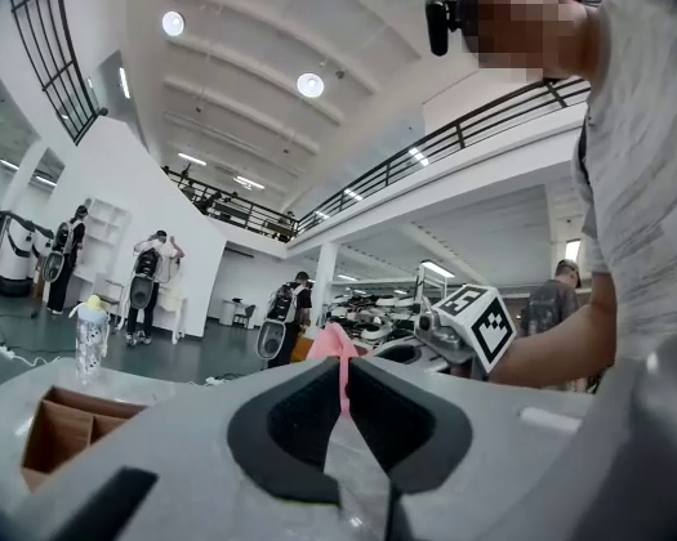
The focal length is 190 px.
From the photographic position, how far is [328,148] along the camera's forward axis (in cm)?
484.4

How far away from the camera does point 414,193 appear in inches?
88.61

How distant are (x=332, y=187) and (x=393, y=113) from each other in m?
2.474

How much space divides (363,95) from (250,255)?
5031mm

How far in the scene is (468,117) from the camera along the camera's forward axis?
1845 millimetres

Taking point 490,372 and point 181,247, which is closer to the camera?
point 490,372

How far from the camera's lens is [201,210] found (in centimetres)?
436.7

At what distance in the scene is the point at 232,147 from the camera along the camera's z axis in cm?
502.2

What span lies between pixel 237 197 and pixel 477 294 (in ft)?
19.216

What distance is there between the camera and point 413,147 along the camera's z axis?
8.549ft

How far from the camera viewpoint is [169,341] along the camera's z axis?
7.995 ft

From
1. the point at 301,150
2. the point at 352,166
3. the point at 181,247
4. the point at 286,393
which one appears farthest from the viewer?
the point at 301,150

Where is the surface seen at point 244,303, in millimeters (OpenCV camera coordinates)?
(-2615, 926, 5107)

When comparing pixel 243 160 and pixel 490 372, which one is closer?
pixel 490 372

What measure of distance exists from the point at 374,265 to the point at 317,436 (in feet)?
16.093

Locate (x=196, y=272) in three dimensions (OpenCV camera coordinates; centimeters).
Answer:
(-258.2, 5.2, 311.7)

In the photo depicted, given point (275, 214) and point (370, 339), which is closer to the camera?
point (370, 339)

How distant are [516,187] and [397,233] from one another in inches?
84.08

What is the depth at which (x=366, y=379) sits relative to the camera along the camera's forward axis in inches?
3.41

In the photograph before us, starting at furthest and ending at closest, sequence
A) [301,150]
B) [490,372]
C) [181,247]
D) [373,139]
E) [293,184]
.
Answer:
[293,184] > [301,150] > [373,139] > [181,247] > [490,372]

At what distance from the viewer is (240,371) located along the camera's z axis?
92.35 inches

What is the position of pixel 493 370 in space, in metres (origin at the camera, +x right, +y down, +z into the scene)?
(0.173, 0.115, 0.171)

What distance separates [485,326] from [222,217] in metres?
5.780
